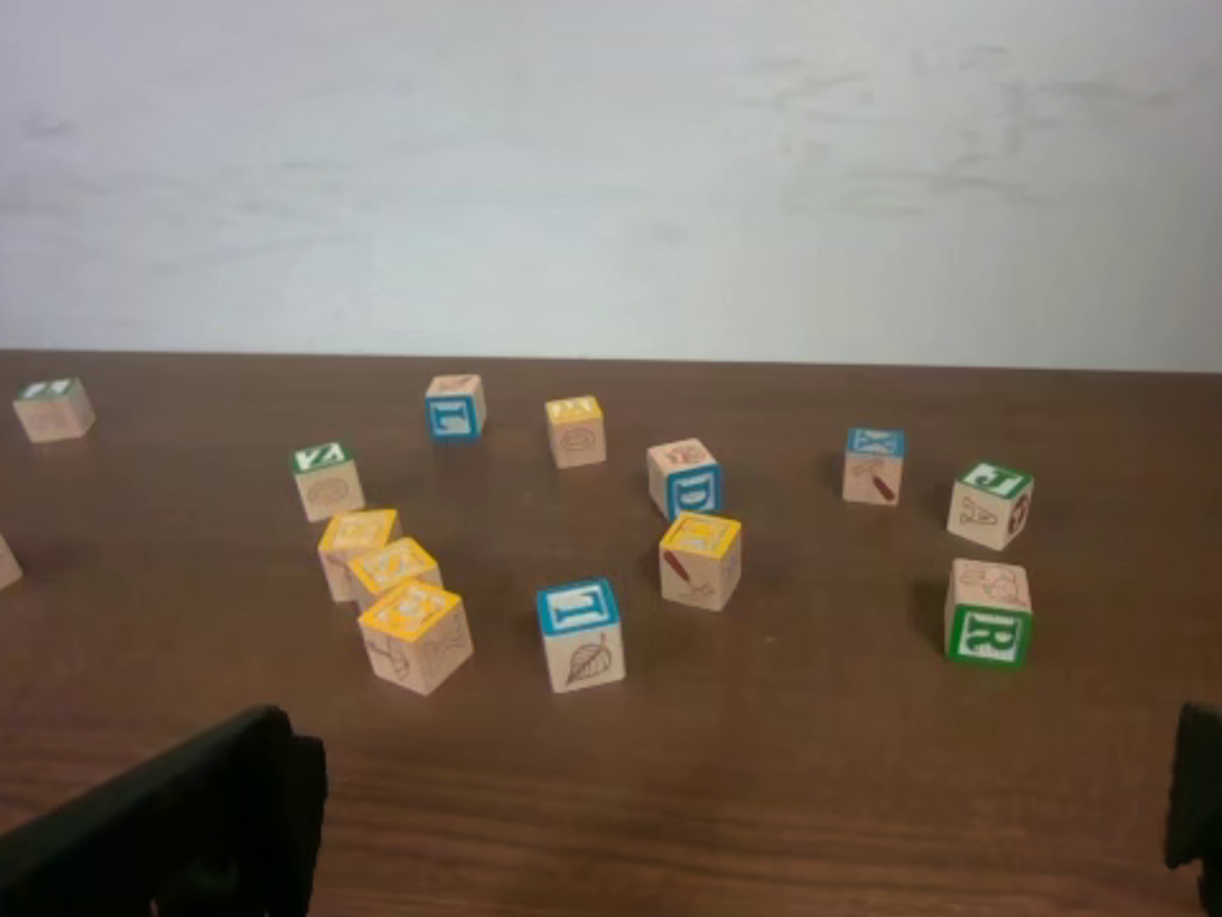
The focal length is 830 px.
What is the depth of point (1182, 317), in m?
0.585
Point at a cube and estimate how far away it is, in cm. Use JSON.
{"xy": [576, 607], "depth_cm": 33.4}
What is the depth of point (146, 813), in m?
0.067
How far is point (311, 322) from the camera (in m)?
0.650
